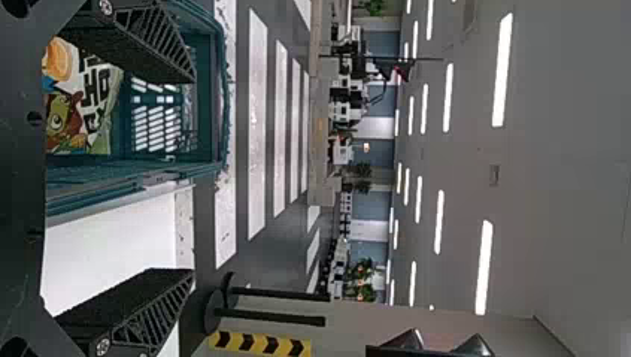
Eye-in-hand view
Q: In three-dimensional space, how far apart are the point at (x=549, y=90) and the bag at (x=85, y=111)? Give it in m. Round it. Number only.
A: 3.4
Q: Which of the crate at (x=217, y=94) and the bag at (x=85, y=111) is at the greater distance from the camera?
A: crate
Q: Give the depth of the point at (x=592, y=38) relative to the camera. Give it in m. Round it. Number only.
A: 2.3
